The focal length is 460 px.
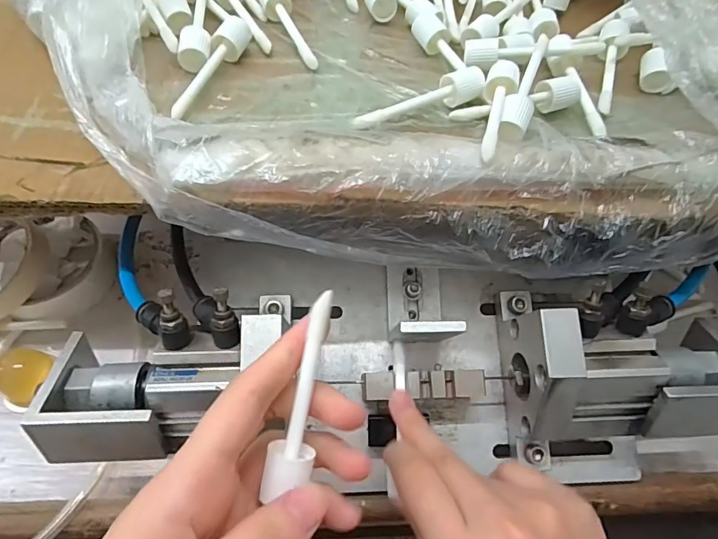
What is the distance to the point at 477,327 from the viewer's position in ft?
1.014

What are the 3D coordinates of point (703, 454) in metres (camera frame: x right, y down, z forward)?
(0.238, 0.128, 0.318)

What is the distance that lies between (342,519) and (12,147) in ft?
0.829

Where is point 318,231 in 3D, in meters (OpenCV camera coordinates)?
(-0.021, -0.019, 0.235)

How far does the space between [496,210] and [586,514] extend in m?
0.141

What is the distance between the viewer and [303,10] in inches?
12.62

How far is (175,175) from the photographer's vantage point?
0.694 feet

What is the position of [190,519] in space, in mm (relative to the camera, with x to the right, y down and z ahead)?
(-50, 74, 137)

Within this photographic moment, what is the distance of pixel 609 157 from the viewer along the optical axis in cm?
23.4

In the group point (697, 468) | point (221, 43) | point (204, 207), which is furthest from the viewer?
point (697, 468)

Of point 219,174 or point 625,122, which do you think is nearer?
point 219,174

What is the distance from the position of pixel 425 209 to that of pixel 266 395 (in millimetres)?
113

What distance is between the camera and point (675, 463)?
1.032 ft

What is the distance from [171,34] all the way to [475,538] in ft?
1.020

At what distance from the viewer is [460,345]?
305 mm

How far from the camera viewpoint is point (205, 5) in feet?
0.992

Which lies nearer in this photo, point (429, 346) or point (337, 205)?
point (337, 205)

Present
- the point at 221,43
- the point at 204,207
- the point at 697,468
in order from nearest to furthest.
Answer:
the point at 204,207
the point at 221,43
the point at 697,468

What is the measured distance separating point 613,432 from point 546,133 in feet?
0.567

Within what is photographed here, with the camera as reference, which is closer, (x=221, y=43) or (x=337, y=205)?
(x=337, y=205)

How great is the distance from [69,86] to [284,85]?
0.114 m

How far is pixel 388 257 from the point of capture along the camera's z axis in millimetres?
245

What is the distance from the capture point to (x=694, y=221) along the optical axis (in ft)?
0.728
